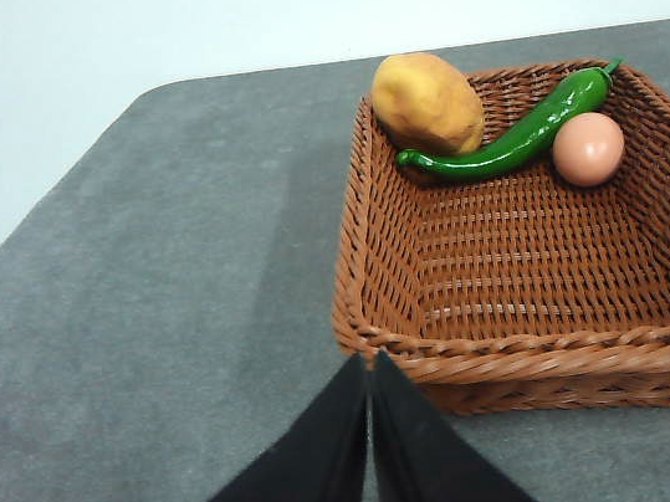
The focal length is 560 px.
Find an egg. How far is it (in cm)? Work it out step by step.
Pixel: (588, 146)
Edge pixels: (587, 113), (587, 185)
Size in the image = 185 − 113 = 72 px
Real size ≈ 4.8 cm
Depth = focal length × real size ÷ size in the image = 560 × 4.8 ÷ 72 = 37.3 cm
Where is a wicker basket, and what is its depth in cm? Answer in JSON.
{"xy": [522, 288], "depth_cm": 29.8}
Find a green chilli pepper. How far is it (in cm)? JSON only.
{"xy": [579, 92], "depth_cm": 38.4}
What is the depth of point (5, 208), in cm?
79.7
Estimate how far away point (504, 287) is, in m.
0.30
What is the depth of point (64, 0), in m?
0.67
